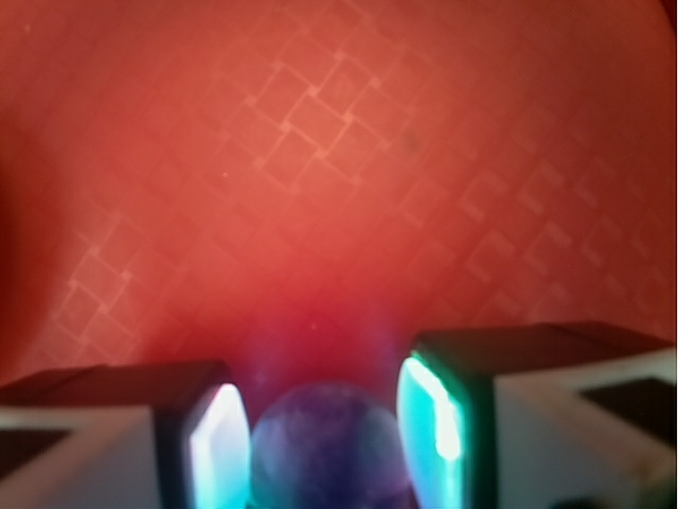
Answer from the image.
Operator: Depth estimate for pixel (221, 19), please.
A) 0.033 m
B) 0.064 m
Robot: B
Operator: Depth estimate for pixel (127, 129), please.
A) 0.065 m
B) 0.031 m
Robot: A
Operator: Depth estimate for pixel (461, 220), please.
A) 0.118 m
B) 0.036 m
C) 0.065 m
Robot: C
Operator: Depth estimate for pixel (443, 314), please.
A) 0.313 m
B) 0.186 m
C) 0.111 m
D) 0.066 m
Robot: D
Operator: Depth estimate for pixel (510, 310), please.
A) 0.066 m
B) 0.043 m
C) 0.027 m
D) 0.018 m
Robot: A
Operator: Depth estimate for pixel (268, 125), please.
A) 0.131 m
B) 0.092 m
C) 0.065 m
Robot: C
